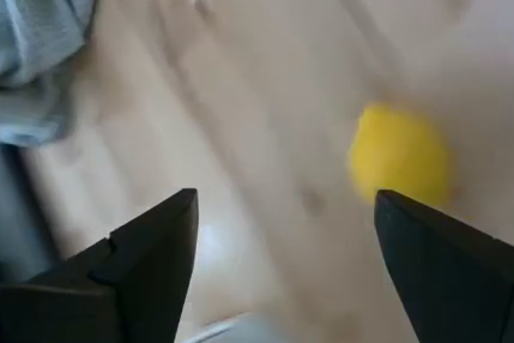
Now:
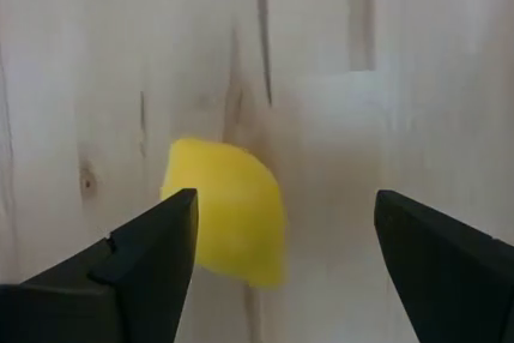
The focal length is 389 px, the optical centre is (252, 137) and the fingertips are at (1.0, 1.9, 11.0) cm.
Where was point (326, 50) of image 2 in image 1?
[423, 18]
